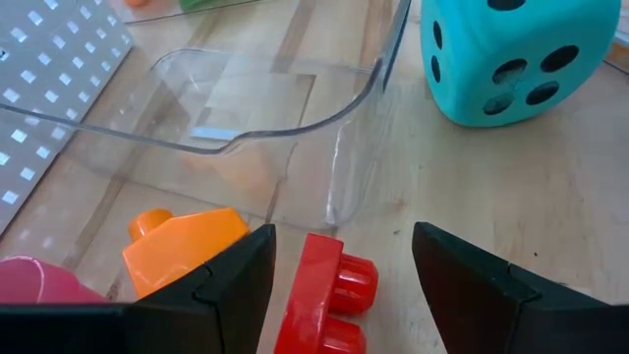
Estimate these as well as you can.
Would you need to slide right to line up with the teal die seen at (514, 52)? Yes
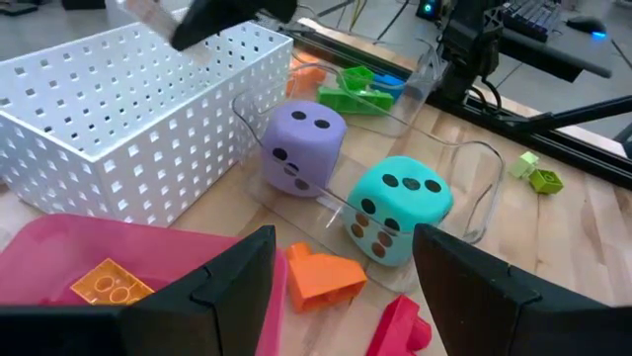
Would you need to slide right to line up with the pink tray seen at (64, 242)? No
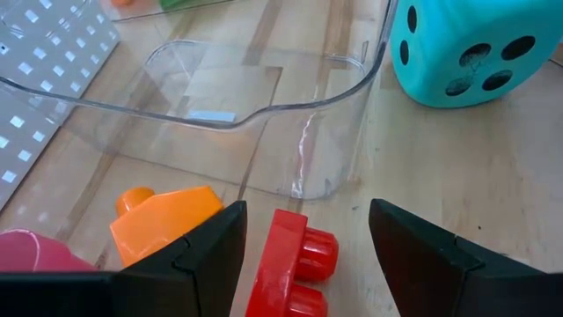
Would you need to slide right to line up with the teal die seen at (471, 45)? Yes
